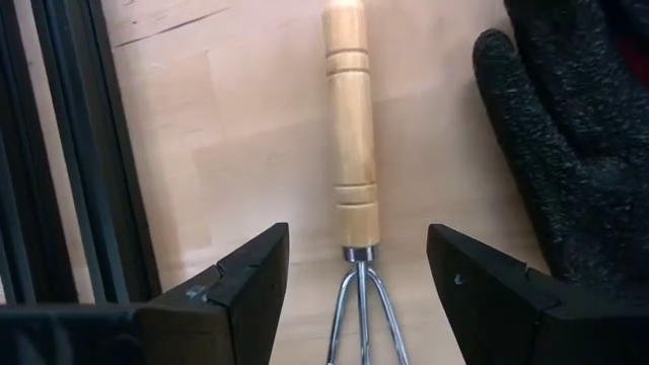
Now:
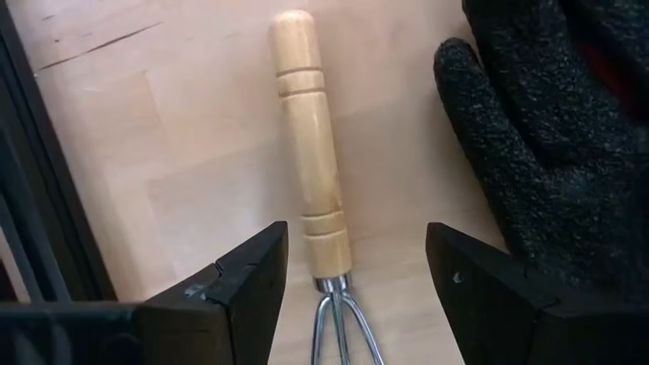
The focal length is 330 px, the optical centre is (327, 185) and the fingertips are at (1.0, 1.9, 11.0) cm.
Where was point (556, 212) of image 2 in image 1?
[586, 198]
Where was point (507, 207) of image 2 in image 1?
[536, 189]
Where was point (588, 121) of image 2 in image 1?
[623, 112]
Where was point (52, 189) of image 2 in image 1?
[113, 149]
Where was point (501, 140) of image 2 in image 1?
[534, 123]
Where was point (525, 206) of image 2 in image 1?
[555, 189]
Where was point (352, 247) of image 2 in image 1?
[382, 221]
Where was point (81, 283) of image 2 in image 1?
[129, 245]
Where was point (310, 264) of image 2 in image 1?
[340, 233]
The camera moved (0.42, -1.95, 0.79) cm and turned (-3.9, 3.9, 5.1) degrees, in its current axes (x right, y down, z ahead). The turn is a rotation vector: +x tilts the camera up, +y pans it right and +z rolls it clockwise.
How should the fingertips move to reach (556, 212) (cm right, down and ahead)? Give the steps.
In image 1: (586, 198)
Lens distortion: small
Without the rotation = (586, 198) rotated by (3.9, -3.9, -5.1) degrees = (551, 154)
Shift in y = 154 - 212 = -58 px
Pixels from centre = 154 - 185 = -31 px
Depth = (focal length × move down - pixels from centre × move ahead) / shift = (330 × (-1.95) - (-31) × 0.79) / (-58) = (-643.5 - (-24.49)) / (-58) = -619.01 / (-58) = 10.7 cm
Right of the camera = (x - centre x) × depth / focal length = (556 - 327) × 10.7 / 330 = 7.4 cm
Down from the camera = (y - centre y) × depth / focal length = (212 - 185) × 10.7 / 330 = 0.9 cm
From the fingertips = (right, down, depth) - fingertips = (7.4, 0.9, 10.7) - (1.0, 1.9, 11.0) = (6.4, -1.0, -0.3) cm
Is that point where the fingertips would close? no
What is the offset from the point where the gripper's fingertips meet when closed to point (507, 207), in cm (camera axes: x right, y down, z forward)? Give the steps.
In image 1: (536, 189)
Lens distortion: small
Without the rotation = (536, 189) rotated by (3.9, -3.9, -5.1) degrees = (505, 150)
Shift in y = 150 - 207 = -57 px
Pixels from centre = 150 - 185 = -35 px
Depth = (focal length × move down - pixels from centre × move ahead) / shift = (330 × (-1.95) - (-35) × 0.79) / (-57) = (-643.5 - (-27.65)) / (-57) = -615.85 / (-57) = 10.8 cm
Right of the camera = (x - centre x) × depth / focal length = (507 - 327) × 10.8 / 330 = 5.9 cm
Down from the camera = (y - centre y) × depth / focal length = (207 - 185) × 10.8 / 330 = 0.7 cm
From the fingertips = (right, down, depth) - fingertips = (5.9, 0.7, 10.8) - (1.0, 1.9, 11.0) = (4.9, -1.2, -0.2) cm
Is that point where the fingertips would close? maybe
